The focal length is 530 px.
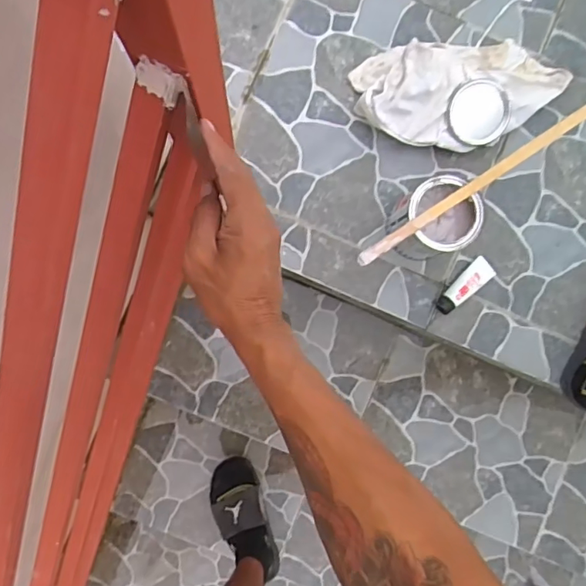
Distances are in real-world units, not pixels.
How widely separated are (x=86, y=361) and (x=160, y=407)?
650mm

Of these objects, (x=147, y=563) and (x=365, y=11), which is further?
(x=147, y=563)

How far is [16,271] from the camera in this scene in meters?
0.314

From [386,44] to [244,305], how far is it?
2.040 feet

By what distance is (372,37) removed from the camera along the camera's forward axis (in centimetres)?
83.0

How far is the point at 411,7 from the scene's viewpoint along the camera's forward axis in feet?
2.722

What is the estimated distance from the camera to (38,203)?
0.970 ft

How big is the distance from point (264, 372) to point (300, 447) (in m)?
0.057

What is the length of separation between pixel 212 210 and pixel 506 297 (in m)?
0.581

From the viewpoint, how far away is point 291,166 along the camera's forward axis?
2.693 feet

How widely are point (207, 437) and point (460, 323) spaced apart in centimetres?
60.6

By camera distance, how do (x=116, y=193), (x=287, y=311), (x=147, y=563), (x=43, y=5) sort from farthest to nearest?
(x=147, y=563)
(x=287, y=311)
(x=116, y=193)
(x=43, y=5)

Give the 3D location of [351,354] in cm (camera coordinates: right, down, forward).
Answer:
(10.6, 11.1, 96.9)

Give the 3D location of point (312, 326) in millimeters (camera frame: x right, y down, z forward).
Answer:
(36, 61, 973)

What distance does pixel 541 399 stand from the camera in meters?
0.987

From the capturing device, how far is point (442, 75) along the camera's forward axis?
770 mm

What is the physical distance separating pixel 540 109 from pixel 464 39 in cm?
16.1

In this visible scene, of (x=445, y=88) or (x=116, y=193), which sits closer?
(x=116, y=193)

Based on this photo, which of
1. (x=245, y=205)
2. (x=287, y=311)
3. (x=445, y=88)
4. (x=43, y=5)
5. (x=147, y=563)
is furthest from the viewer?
(x=147, y=563)

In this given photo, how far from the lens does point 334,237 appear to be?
82.1 centimetres

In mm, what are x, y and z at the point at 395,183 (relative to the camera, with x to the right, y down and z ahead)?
(158, -170, 826)

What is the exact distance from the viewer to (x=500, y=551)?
1160 millimetres

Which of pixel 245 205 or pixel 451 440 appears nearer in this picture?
pixel 245 205
